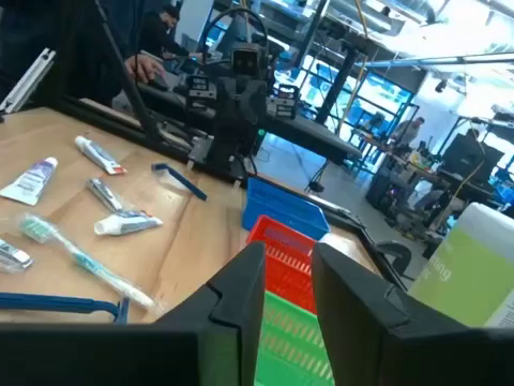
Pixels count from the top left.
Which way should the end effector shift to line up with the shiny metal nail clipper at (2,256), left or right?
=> Left
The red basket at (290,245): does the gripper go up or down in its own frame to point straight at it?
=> Down
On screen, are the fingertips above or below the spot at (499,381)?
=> Above
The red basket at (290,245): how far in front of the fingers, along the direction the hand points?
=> 35.9 centimeters
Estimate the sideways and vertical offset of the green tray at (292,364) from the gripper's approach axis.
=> Right 1.8 centimeters; down 21.4 centimeters
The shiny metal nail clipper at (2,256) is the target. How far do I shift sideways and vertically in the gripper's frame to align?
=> Left 23.6 centimeters; down 10.0 centimeters
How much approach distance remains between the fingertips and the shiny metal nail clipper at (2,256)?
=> 16.5 centimeters
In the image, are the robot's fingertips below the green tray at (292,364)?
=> No
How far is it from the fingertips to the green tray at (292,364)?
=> 26.7 centimeters
